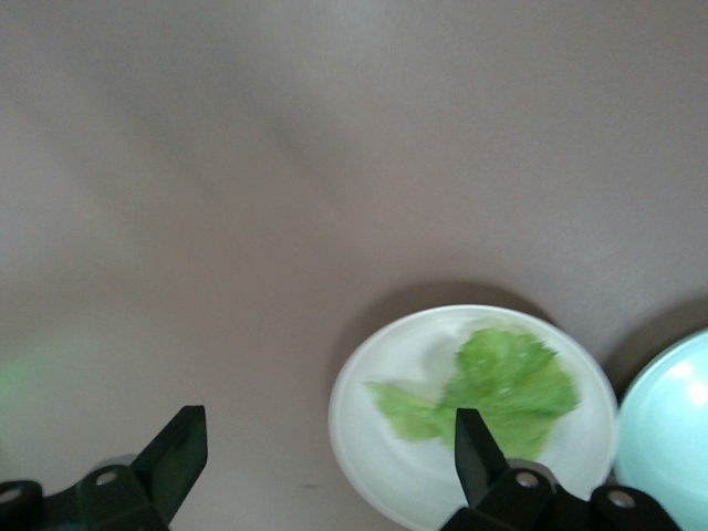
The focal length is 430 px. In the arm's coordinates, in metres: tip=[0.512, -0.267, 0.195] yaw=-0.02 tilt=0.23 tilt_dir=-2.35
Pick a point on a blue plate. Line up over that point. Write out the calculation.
Blue plate: pixel (662, 453)
Going straight down, the gripper lands at: (383, 284)
Offset right in the picture ≈ 0.227 m
Offset up in the picture ≈ -0.131 m
Picture right, in the arm's axes = (cos(yaw), sin(yaw)) = (cos(-0.02), sin(-0.02)) = (1.000, -0.020)
Picture up, in the arm's axes = (-sin(yaw), cos(yaw)) = (0.020, 1.000)
Move = offset right × picture right + offset up × picture up = 0.227 × (1.000, -0.020) + (-0.131) × (0.020, 1.000) = (0.224, -0.136) m
New position = tip + move = (0.512, -0.267) + (0.224, -0.136) = (0.736, -0.403) m
Length of the move = √(0.224² + (-0.136)²) = 0.262 m
Lined up already (within 0.02 m)? 0.262 ≥ 0.02, so no
